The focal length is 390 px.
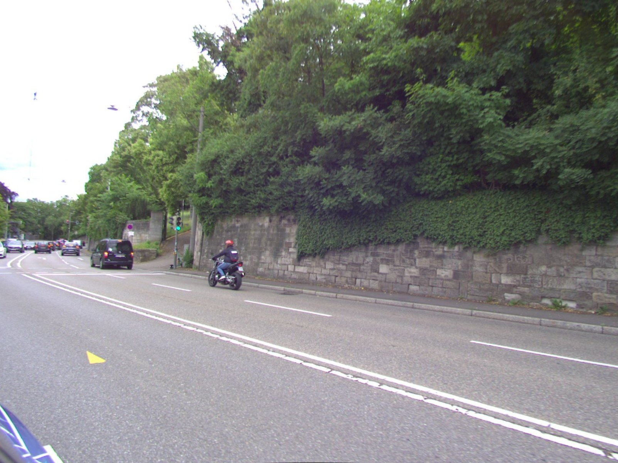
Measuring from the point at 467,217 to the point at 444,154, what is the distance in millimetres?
1829

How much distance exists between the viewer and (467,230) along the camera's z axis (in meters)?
10.9

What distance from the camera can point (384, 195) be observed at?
12.2 meters

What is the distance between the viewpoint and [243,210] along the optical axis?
18.7m

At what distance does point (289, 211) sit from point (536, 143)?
31.9 ft

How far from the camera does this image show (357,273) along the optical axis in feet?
44.4

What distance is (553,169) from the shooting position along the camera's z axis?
9.23 m

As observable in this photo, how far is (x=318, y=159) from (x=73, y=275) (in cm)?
1120

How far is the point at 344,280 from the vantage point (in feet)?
45.6

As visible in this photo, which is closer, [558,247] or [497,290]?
[558,247]

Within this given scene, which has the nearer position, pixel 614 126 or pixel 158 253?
pixel 614 126

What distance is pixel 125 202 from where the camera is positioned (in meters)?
38.0

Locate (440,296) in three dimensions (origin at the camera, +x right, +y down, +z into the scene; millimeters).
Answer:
(3640, 1753, 10565)

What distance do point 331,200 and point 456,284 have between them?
193 inches

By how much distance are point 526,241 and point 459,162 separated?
2.77 metres

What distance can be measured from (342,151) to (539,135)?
6088 mm

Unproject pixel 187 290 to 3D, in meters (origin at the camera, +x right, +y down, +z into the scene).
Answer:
(-3.60, 1.71, 11.49)

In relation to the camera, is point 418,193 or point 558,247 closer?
point 558,247

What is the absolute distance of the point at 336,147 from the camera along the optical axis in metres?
13.1

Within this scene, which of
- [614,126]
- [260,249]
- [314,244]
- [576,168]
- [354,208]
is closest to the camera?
[614,126]

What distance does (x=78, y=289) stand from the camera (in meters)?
11.2

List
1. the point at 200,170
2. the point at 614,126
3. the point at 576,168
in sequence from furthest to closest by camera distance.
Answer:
the point at 200,170, the point at 576,168, the point at 614,126

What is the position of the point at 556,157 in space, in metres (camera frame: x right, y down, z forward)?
(5.62, -1.62, 8.65)
